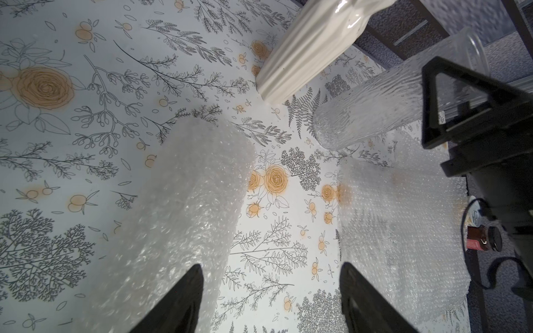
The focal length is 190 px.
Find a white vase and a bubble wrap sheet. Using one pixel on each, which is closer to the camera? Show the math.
White vase: pixel (328, 24), depth: about 16.7 cm
Bubble wrap sheet: pixel (402, 205), depth: about 41.7 cm
Depths: 16.7 < 41.7
Closer: white vase
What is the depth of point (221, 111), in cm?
25.5
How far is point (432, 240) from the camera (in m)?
0.432
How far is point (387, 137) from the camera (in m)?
0.448
